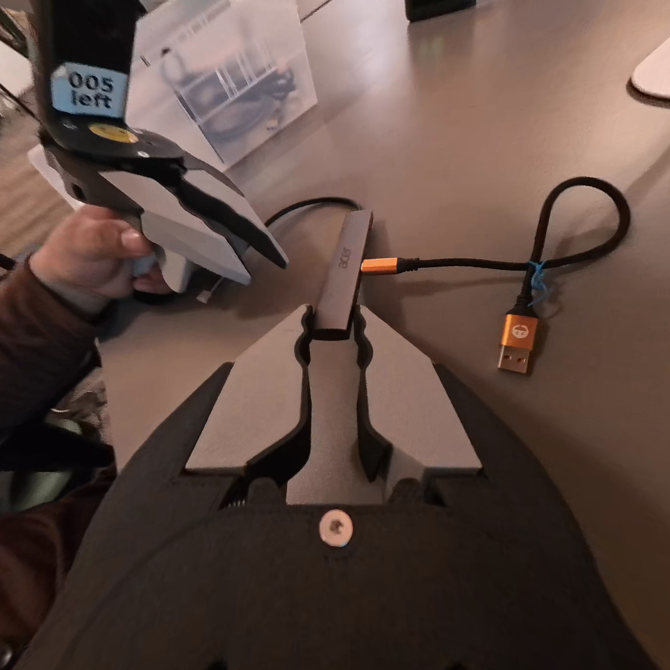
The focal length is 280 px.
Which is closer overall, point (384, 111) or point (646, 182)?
point (646, 182)

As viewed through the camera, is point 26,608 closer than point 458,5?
Yes

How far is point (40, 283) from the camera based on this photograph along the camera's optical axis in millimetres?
234

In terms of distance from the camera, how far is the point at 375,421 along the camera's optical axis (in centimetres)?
7.4

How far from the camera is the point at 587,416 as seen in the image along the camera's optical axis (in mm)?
128

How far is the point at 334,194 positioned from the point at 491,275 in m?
0.154

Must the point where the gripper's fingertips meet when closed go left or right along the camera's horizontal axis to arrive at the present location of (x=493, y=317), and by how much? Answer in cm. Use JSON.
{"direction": "right", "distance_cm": 9.2}

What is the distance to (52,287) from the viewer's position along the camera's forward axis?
0.236 metres

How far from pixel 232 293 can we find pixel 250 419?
0.184 meters

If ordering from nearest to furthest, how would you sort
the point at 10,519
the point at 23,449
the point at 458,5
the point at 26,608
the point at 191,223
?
the point at 191,223, the point at 26,608, the point at 10,519, the point at 458,5, the point at 23,449

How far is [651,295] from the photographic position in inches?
5.57

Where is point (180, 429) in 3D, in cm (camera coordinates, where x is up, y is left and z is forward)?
(-2.4, 3.9, 7.2)

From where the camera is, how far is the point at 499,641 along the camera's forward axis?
1.51 inches

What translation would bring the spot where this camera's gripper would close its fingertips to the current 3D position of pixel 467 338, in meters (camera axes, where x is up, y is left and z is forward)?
(-0.016, -0.076, 0.009)

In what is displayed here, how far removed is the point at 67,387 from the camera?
36.0 cm

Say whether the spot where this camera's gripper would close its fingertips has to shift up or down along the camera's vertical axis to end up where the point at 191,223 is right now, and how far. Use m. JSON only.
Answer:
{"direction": "up", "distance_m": 0.047}

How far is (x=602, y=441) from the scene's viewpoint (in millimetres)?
123

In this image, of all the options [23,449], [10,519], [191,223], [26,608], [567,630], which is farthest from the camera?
[23,449]

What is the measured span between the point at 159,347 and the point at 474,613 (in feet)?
0.851

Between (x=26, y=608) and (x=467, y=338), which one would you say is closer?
(x=467, y=338)

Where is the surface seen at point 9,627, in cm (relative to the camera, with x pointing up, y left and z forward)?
(-21.5, 23.9, 20.6)

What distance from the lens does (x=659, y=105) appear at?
7.39 inches

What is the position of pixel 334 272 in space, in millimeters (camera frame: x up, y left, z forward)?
(38, 0, 168)

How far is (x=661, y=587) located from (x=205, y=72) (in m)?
0.439

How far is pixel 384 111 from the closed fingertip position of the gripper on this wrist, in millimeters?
254

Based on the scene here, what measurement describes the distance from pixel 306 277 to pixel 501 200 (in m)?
0.148

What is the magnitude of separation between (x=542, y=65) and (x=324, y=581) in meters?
0.379
